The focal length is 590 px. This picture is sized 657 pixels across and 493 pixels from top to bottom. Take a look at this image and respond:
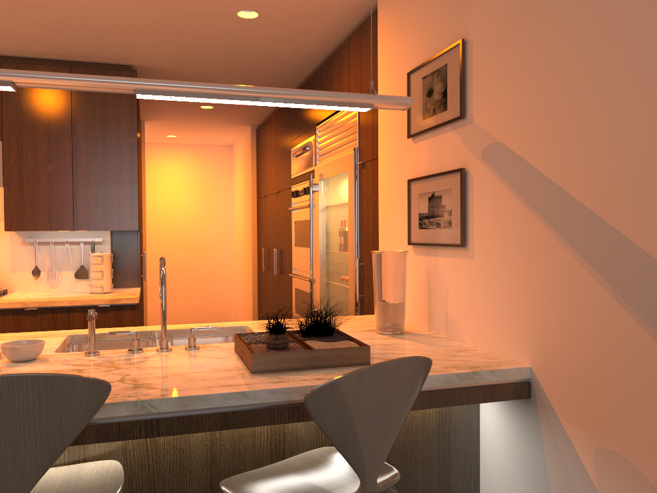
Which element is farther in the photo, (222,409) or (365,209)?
(365,209)

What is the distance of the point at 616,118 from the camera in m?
1.50

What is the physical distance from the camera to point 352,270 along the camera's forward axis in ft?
11.6

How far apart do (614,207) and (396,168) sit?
4.68ft

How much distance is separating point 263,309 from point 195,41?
3.34m

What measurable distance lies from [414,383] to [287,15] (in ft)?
8.46

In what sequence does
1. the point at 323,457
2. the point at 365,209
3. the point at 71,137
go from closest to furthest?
1. the point at 323,457
2. the point at 365,209
3. the point at 71,137

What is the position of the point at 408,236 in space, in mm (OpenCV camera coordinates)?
(367, -44, 2676)

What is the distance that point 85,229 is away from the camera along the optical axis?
4239 millimetres

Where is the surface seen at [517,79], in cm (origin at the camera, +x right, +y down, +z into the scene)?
(61, -54, 191)

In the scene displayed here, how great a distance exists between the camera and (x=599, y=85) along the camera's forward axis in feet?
5.12

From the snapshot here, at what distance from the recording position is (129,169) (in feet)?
14.2

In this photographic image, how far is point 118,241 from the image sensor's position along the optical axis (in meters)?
4.71

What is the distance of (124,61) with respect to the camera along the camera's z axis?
4.26 meters

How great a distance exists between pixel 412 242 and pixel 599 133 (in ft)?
3.84

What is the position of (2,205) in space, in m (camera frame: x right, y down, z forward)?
(-2.41, -0.31, 4.35)

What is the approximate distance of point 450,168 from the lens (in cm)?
234

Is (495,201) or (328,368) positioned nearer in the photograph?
(328,368)

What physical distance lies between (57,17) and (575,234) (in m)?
3.12

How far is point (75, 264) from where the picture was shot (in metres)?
4.51

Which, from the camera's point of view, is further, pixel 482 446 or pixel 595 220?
pixel 482 446

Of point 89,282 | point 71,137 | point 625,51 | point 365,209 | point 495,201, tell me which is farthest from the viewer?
point 89,282

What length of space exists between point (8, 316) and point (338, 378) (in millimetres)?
3276
